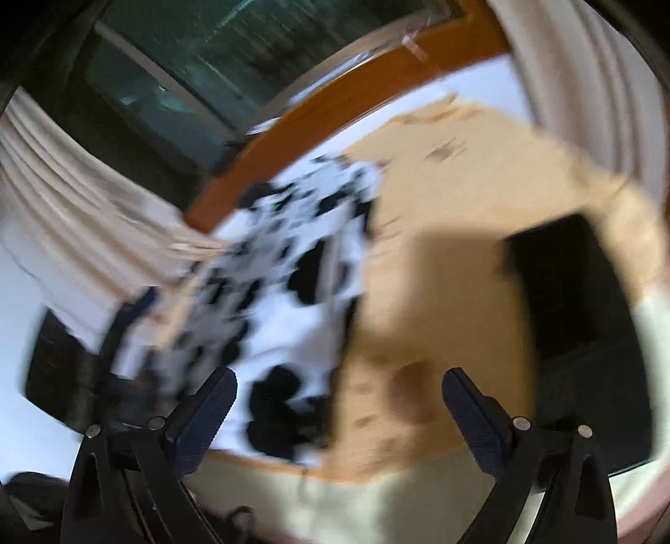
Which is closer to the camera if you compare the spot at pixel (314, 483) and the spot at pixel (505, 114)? the spot at pixel (314, 483)
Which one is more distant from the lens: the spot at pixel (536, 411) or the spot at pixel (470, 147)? the spot at pixel (470, 147)
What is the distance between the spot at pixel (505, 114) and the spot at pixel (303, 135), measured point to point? 0.461 m
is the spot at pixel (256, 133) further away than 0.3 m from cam yes
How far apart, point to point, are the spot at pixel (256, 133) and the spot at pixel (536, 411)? 0.753 m
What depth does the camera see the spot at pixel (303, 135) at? 0.544 m
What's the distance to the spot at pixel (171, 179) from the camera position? 0.813 m
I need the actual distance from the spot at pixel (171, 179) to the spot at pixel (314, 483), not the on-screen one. 1.115 m
